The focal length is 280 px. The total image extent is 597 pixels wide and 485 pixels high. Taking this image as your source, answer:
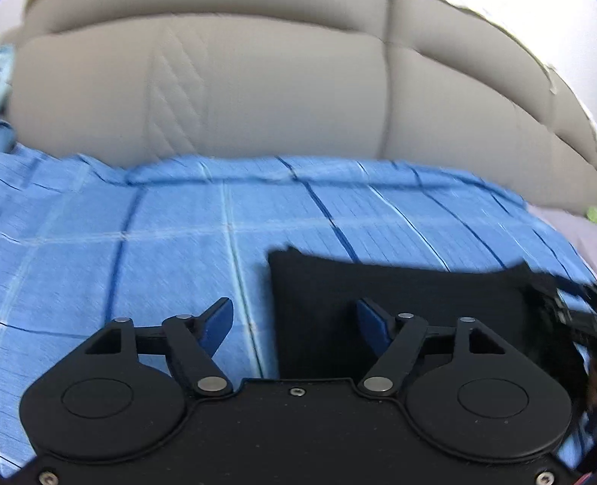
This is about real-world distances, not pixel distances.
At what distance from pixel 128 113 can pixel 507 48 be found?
77.0 cm

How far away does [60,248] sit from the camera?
0.207 metres

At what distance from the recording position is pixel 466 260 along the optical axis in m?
0.287

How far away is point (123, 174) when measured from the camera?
0.331 metres

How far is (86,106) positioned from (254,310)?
36.9 cm

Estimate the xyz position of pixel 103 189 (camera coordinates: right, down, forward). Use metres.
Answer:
(-0.252, -0.066, 0.301)

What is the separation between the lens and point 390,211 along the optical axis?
1.133 feet

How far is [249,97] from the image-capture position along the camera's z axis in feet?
1.131

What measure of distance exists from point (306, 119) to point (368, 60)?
0.524 feet

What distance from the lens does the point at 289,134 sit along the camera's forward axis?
0.384 m

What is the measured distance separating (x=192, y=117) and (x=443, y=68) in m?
0.462

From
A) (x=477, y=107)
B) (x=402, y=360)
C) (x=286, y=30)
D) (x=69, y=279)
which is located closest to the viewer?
(x=402, y=360)

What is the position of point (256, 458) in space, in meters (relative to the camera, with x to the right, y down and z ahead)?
(-0.008, 0.039, 0.040)

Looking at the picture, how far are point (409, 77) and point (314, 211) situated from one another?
0.323 m

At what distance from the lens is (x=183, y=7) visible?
0.925ft

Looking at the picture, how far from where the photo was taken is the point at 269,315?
7.97 inches

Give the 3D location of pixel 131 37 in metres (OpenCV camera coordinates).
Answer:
(-0.237, -0.287, 0.269)

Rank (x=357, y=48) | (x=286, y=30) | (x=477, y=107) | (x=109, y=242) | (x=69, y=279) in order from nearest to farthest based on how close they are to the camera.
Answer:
1. (x=69, y=279)
2. (x=109, y=242)
3. (x=286, y=30)
4. (x=357, y=48)
5. (x=477, y=107)

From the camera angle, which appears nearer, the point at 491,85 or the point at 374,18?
the point at 374,18

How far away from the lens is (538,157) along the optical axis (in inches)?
21.61

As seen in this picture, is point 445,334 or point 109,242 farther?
point 109,242

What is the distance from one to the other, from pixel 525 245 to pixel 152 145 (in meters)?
0.580

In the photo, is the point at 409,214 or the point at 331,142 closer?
the point at 409,214
